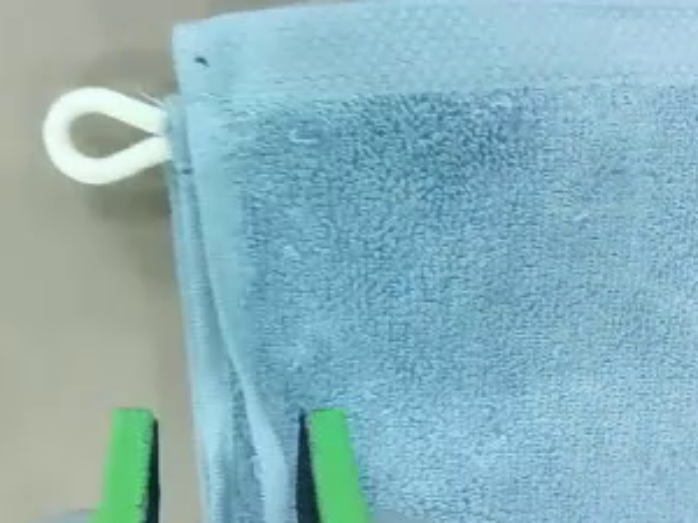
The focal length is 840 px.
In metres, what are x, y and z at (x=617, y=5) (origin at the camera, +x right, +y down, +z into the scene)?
(0.055, -0.050, 0.158)

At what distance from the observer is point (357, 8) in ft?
0.505

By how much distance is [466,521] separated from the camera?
17.4 cm

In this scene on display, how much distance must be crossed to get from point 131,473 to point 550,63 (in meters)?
0.107

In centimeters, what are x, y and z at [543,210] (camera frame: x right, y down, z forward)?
(3.9, -1.0, 16.5)

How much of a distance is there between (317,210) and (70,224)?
0.069 metres

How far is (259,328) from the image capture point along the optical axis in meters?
0.164

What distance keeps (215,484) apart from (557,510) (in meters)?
0.074

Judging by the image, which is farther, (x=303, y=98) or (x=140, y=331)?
(x=140, y=331)

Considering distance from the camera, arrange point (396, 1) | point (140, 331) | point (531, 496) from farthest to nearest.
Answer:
point (140, 331) > point (531, 496) > point (396, 1)

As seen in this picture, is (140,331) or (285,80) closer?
(285,80)

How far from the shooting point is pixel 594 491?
17.6 centimetres

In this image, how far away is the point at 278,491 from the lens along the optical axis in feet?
0.544

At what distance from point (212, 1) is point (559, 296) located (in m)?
0.101

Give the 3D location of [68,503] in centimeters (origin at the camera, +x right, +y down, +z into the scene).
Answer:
(-7.3, 6.5, 20.9)

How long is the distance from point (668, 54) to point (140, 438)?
4.91 inches

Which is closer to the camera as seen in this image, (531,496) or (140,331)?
(531,496)

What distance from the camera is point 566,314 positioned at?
0.170 meters

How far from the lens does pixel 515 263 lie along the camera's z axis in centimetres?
16.7

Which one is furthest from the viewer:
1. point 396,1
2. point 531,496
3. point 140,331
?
point 140,331

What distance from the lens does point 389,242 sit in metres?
0.164

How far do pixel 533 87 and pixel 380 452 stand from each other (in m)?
0.079

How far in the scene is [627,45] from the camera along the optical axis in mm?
160
